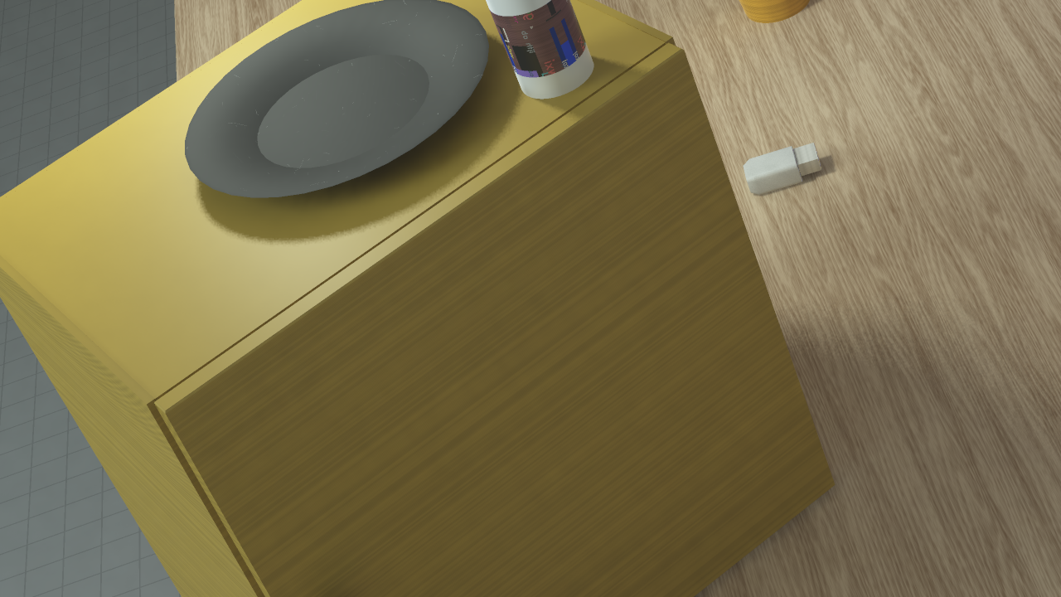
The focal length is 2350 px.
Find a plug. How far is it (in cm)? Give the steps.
Location: (781, 168)
Edges: (746, 179), (817, 157)
Size in the image = √((817 - 746)² + (179 - 157)²) = 74 px
Actual size ≈ 5.5 cm
Distance = focal length · actual size / size in the image = 2350 · 5.5 / 74 = 174.7 cm
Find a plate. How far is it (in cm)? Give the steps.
Location: (336, 98)
Edges: (189, 166), (483, 29)
Size in the image = √((483 - 189)² + (166 - 29)²) = 324 px
Actual size ≈ 18.7 cm
Distance = focal length · actual size / size in the image = 2350 · 18.7 / 324 = 135.6 cm
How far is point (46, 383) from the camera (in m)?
3.09
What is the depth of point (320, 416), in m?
1.26
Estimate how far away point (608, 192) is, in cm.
131.1
